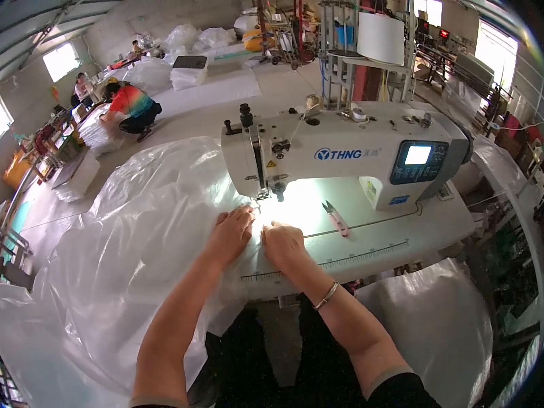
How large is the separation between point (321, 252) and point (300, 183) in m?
0.188

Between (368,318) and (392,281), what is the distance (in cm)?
45.8

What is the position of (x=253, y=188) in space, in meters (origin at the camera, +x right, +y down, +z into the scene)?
(-0.033, -0.029, 0.373)

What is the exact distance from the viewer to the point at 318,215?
0.459 meters

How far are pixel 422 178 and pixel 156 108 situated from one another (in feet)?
7.980

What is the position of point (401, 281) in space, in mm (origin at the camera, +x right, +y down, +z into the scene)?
(489, 281, 627)

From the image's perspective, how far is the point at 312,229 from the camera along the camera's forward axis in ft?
1.440

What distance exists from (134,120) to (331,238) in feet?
7.623

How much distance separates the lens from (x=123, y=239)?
313 millimetres

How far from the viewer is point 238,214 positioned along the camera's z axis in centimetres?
43.1

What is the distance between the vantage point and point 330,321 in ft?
1.011

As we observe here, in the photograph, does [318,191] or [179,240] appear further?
[318,191]

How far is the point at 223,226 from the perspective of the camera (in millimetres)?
410

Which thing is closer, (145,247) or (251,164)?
(251,164)

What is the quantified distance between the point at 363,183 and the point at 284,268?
0.952 ft

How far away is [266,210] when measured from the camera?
1.569ft

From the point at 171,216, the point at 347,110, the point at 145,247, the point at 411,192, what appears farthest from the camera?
the point at 411,192

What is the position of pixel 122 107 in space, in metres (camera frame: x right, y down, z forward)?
(-1.656, -1.113, 1.720)

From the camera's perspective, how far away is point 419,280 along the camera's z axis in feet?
2.018

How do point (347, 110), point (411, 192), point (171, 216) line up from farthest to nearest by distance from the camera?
point (411, 192) → point (171, 216) → point (347, 110)

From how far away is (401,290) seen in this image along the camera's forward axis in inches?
24.06

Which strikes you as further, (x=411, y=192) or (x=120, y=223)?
(x=411, y=192)

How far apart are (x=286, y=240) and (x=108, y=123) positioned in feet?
7.862
